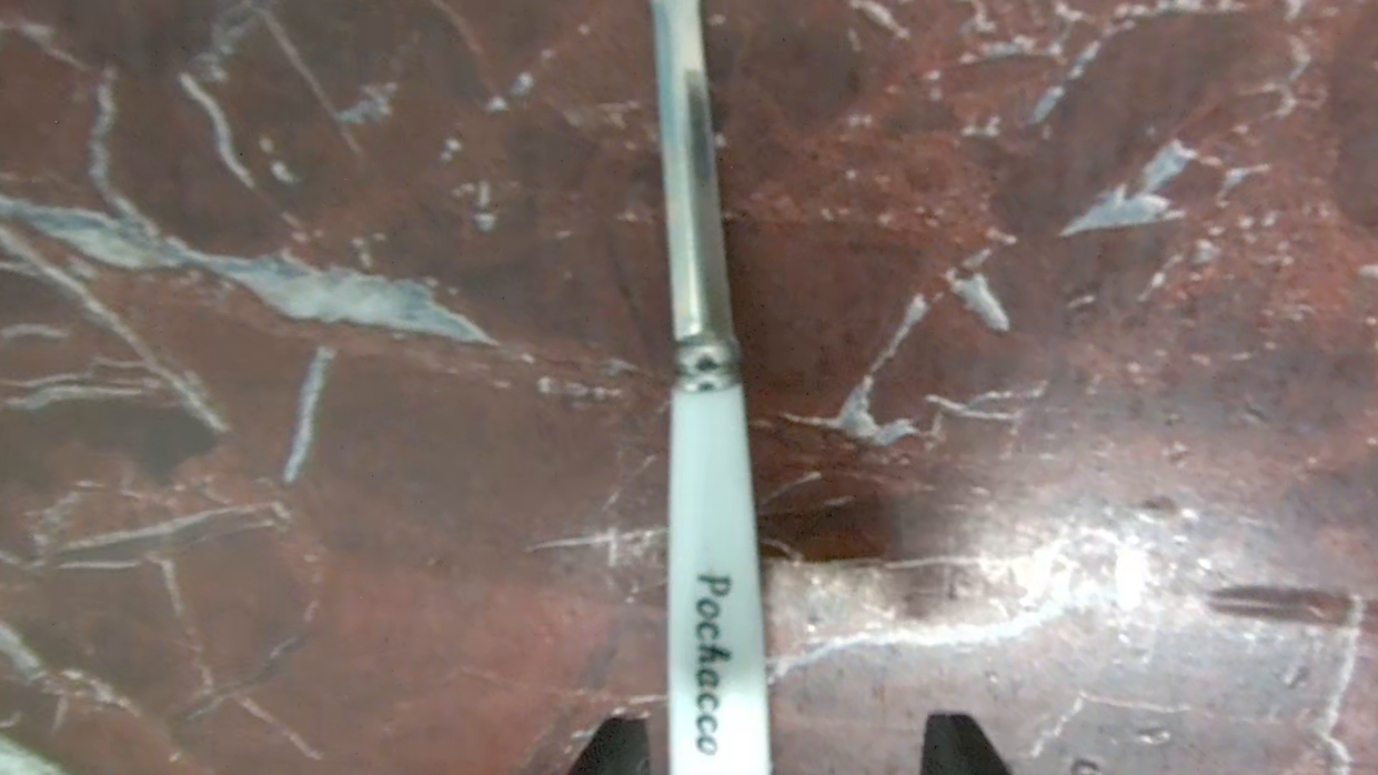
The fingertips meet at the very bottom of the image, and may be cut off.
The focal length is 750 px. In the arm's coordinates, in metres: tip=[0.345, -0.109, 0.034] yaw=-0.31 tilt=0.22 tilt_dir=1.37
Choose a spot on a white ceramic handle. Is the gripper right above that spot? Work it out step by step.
White ceramic handle: pixel (715, 523)
Going straight down, the gripper lands at: (787, 641)
Offset right in the picture: about -0.009 m
Offset up in the picture: about 0.024 m
Picture right, in the arm's axes = (cos(yaw), sin(yaw)) = (cos(-0.31), sin(-0.31)) = (0.952, -0.305)
Picture up, in the arm's axes = (-sin(yaw), cos(yaw)) = (0.305, 0.952)
Move = offset right * picture right + offset up * picture up = -0.009 * (0.952, -0.305) + 0.024 * (0.305, 0.952) = (-0.001, 0.026) m
Target = tip + move = (0.345, -0.109) + (-0.001, 0.026) = (0.344, -0.083) m
Distance to move = sqrt((-0.001)^2 + 0.026^2) = 0.026 m
Lined up (within 0.02 m)? 0.026 >= 0.02, so no
